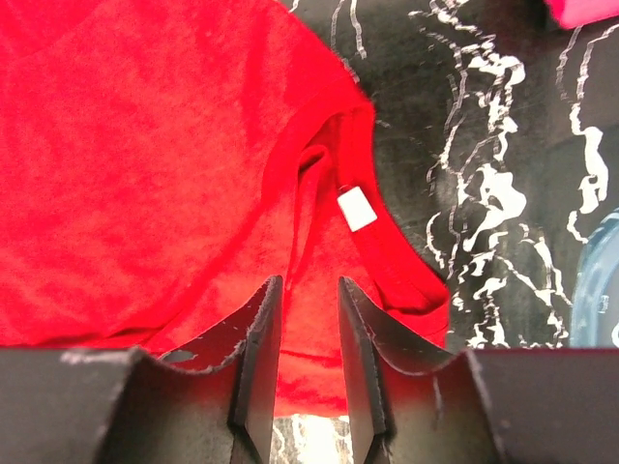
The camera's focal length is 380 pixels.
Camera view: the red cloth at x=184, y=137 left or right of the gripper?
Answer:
Left
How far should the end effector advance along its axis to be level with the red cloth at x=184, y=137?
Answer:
15.7 cm
